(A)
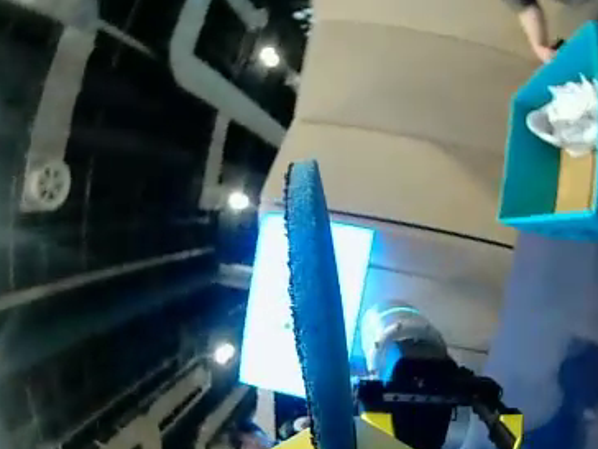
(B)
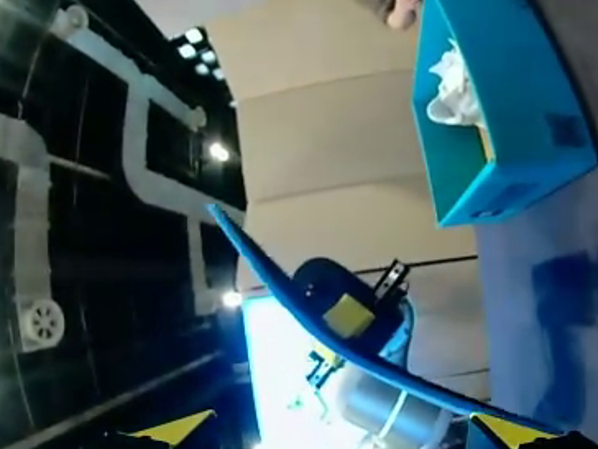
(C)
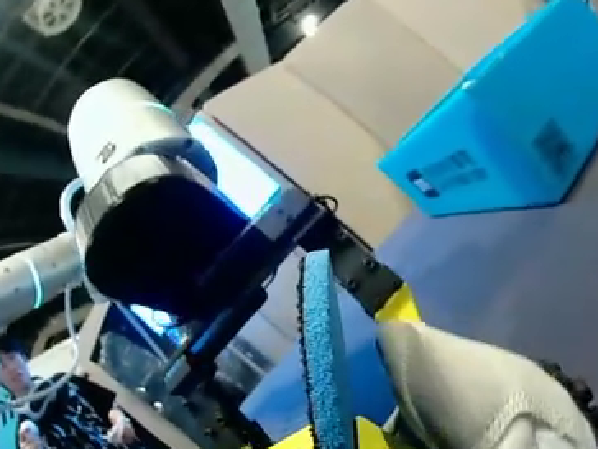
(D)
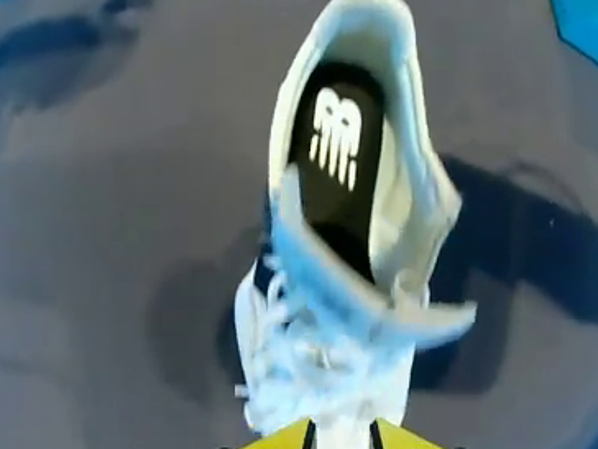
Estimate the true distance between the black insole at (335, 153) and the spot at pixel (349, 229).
The straight-line distance between the black insole at (335, 153) and the spot at pixel (349, 229) is 5 centimetres.
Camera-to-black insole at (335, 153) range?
Along the camera's viewing axis, the black insole at (335, 153) is 21 centimetres out.
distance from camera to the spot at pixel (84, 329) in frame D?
The distance from the camera to the spot at pixel (84, 329) in frame D is 22 centimetres.
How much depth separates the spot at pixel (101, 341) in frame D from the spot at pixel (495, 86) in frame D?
Subtracting the depth of the spot at pixel (101, 341) in frame D from that of the spot at pixel (495, 86) in frame D gives 4 centimetres.
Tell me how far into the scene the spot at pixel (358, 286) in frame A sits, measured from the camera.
In camera coordinates, the spot at pixel (358, 286) in frame A has a depth of 189 centimetres.
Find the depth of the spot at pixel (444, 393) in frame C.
Along the camera's viewing axis, the spot at pixel (444, 393) in frame C is 7 centimetres out.
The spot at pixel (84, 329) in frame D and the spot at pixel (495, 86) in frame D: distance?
Straight-line distance, the spot at pixel (84, 329) in frame D to the spot at pixel (495, 86) in frame D: 40 centimetres.
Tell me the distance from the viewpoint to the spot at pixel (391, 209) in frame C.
The camera is separated from the spot at pixel (391, 209) in frame C by 203 centimetres.
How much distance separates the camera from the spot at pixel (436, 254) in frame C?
In camera coordinates, the spot at pixel (436, 254) in frame C has a depth of 45 centimetres.
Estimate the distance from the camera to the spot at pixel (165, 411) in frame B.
The spot at pixel (165, 411) in frame B is at a depth of 403 centimetres.
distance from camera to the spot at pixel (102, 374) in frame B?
The image puts the spot at pixel (102, 374) in frame B at a depth of 338 centimetres.
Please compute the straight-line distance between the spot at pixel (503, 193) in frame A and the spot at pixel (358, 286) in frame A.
Straight-line distance, the spot at pixel (503, 193) in frame A to the spot at pixel (358, 286) in frame A: 132 centimetres.
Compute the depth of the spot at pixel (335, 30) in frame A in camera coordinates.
The camera sees the spot at pixel (335, 30) in frame A at a depth of 226 centimetres.
